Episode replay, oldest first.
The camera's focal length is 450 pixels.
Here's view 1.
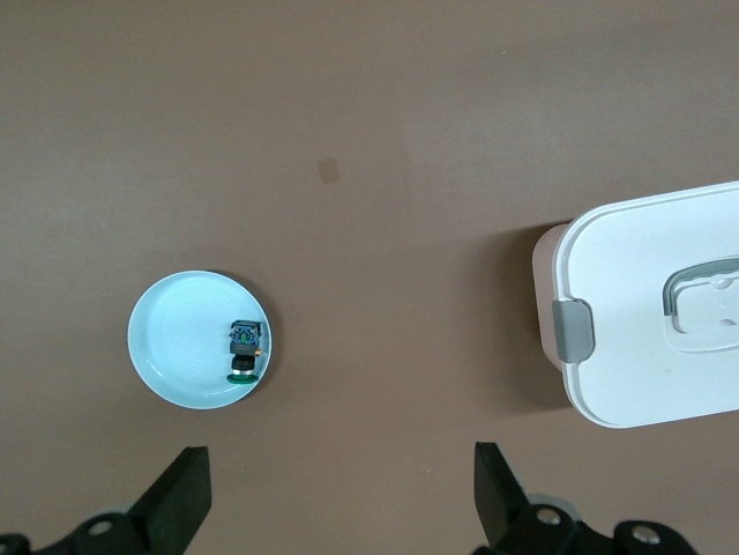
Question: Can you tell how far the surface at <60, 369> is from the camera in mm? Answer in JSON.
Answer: {"answer_mm": 597}

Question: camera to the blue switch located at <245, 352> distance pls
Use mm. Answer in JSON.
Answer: {"answer_mm": 567}

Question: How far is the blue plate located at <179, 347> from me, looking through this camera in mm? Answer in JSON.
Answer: {"answer_mm": 593}

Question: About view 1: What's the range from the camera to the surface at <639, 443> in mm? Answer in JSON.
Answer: {"answer_mm": 633}

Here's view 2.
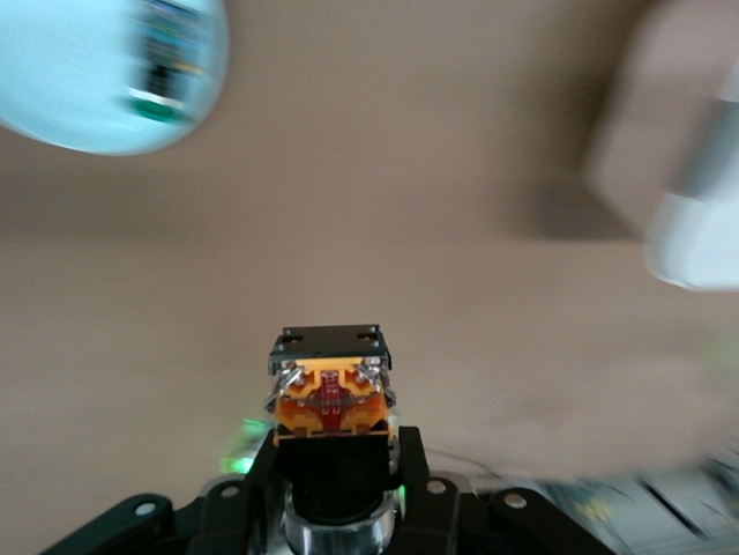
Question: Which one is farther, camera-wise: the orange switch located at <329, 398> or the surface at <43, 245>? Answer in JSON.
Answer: {"answer": "surface at <43, 245>"}

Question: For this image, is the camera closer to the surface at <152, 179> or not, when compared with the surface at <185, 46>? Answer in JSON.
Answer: {"answer": false}

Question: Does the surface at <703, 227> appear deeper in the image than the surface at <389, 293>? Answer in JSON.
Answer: {"answer": false}

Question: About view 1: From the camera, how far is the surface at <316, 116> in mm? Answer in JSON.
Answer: {"answer_mm": 559}

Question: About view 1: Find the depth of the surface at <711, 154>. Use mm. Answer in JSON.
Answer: {"answer_mm": 578}

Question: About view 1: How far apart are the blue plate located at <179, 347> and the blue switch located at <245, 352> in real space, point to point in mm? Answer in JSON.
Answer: {"answer_mm": 98}

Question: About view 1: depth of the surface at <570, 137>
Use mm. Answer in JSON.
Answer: {"answer_mm": 571}

